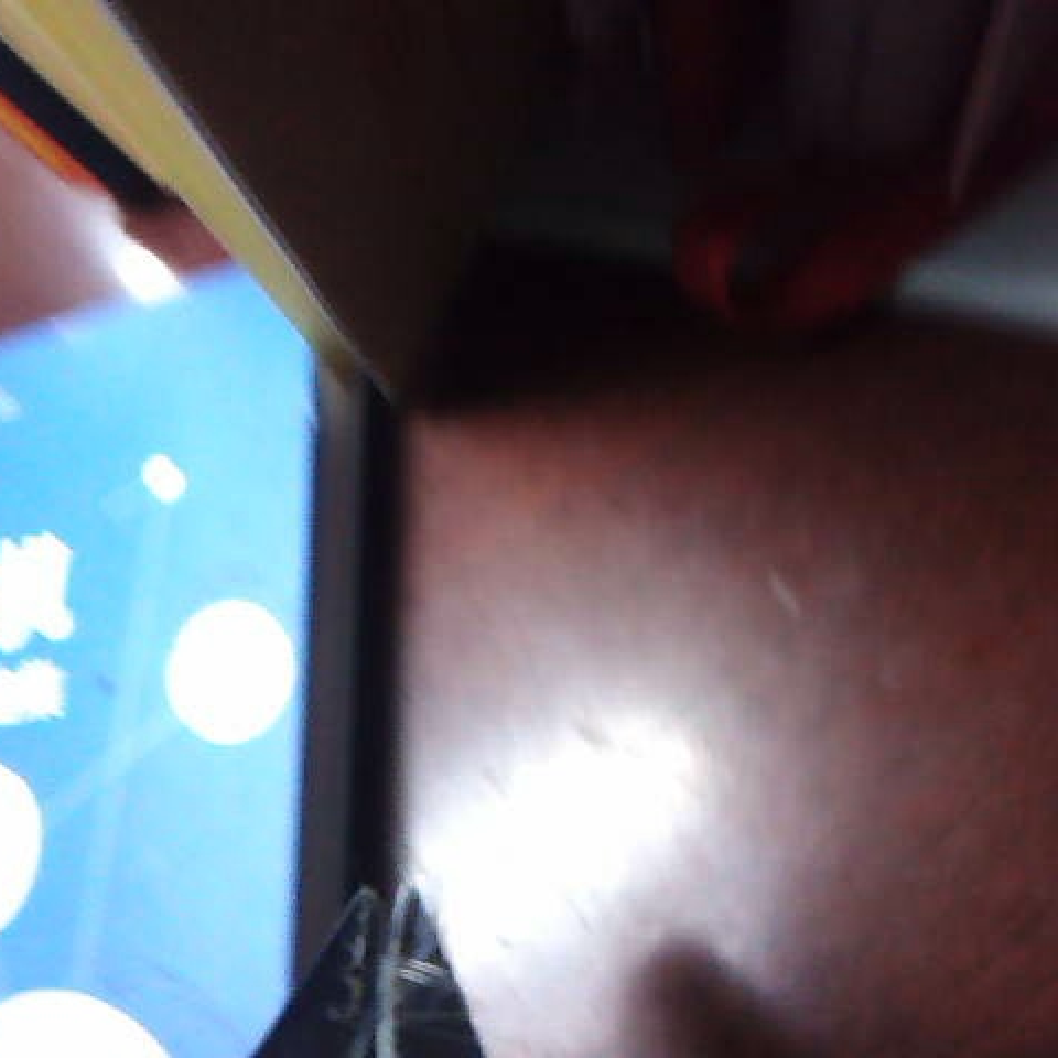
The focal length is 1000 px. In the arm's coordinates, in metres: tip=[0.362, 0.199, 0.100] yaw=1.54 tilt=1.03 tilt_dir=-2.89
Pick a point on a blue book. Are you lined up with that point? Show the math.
Blue book: at (36, 545)
Where the gripper would land if it went straight down: (573, 936)
Gap right in the picture ≈ -0.096 m
Gap up in the picture ≈ 0.065 m
Picture right, in the arm's axes = (cos(yaw), sin(yaw)) = (cos(1.54), sin(1.54)) = (0.031, 1.000)
Picture up, in the arm's axes = (-sin(yaw), cos(yaw)) = (-1.000, 0.031)
Move = gap right * picture right + gap up * picture up = -0.096 * (0.031, 1.000) + 0.065 * (-1.000, 0.031) = (-0.068, -0.094) m
Goal = tip + move = (0.362, 0.199) + (-0.068, -0.094) = (0.294, 0.105) m
Length of the move = sqrt((-0.068)^2 + (-0.094)^2) = 0.116 m
Lined up (within 0.02 m)? 0.116 >= 0.02, so no
